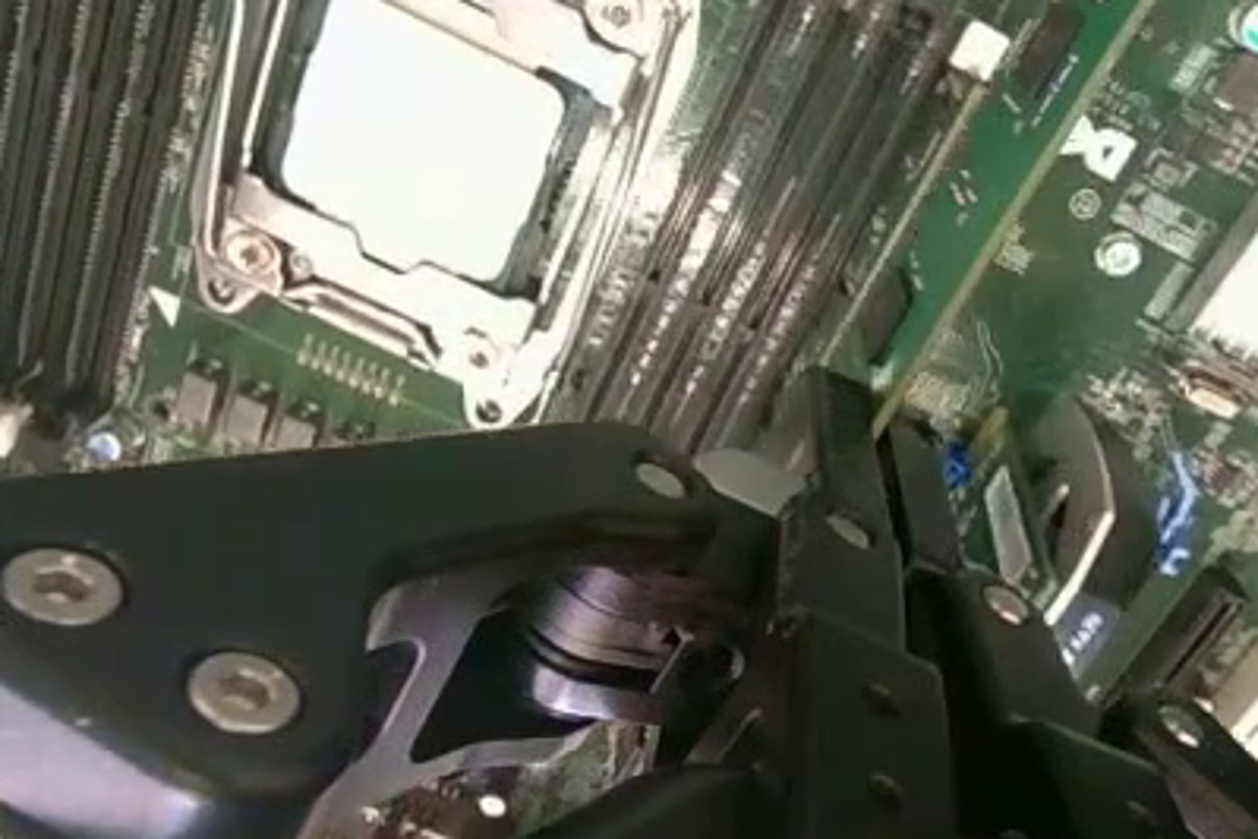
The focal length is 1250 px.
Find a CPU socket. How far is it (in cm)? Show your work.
Location: (455, 83)
Edge pixels: (226, 69), (631, 189)
Apparent size = √((631 − 226)² + (189 − 69)²) = 422 px
Real size ≈ 7.4 cm
Depth = focal length × real size / apparent size = 1250 × 7.4 / 422 = 21.9 cm
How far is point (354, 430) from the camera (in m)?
0.254
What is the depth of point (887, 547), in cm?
12.9
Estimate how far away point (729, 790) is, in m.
0.089
